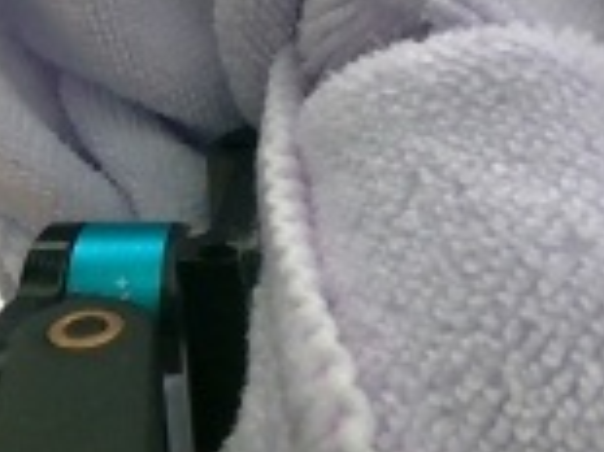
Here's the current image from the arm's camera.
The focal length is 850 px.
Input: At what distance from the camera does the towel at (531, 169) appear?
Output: About 2.5 inches
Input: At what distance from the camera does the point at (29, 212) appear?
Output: About 4.6 inches
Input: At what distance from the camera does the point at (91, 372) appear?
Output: About 2.8 inches
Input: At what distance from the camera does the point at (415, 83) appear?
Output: About 2.7 inches
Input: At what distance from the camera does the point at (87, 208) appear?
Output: About 4.4 inches
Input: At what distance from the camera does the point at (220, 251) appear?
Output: About 3.5 inches
